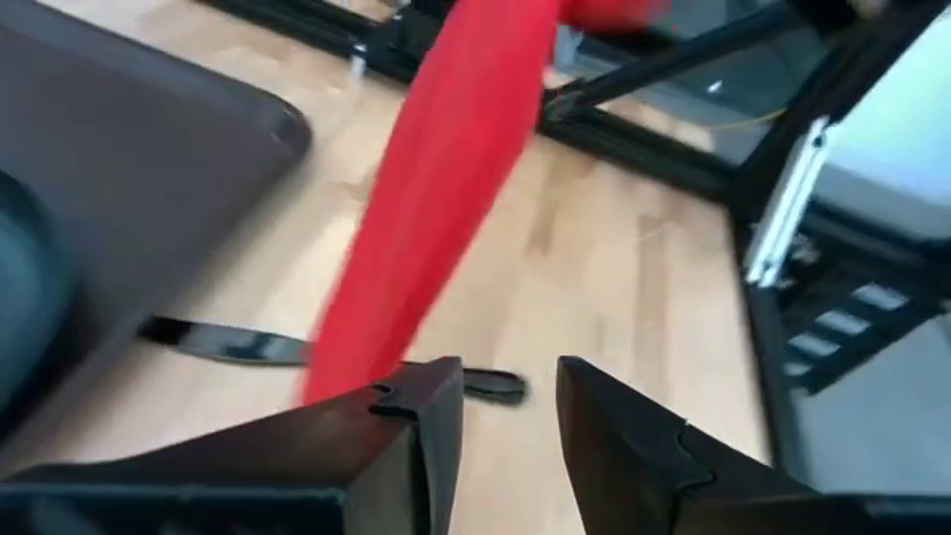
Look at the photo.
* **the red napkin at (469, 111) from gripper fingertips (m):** 0.063
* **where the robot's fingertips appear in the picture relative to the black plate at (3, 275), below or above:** below
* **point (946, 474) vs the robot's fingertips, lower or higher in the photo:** lower
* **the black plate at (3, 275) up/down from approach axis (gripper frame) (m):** down: 0.027
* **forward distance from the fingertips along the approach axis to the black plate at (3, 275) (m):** 0.152
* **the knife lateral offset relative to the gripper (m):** left: 0.140
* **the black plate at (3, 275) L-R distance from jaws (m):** left: 0.240
